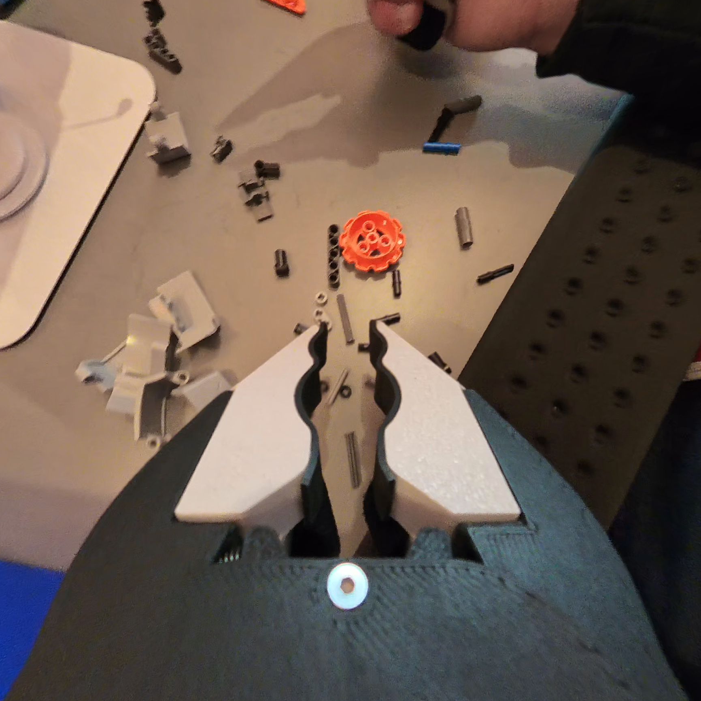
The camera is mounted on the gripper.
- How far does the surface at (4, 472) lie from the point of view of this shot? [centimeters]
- Approximately 19.6 cm.
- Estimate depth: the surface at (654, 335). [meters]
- Maybe 0.176 m.
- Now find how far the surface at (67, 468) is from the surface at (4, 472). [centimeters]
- It comes to 4.0 cm.
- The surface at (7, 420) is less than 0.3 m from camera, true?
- Yes.
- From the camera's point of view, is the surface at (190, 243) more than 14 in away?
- No.
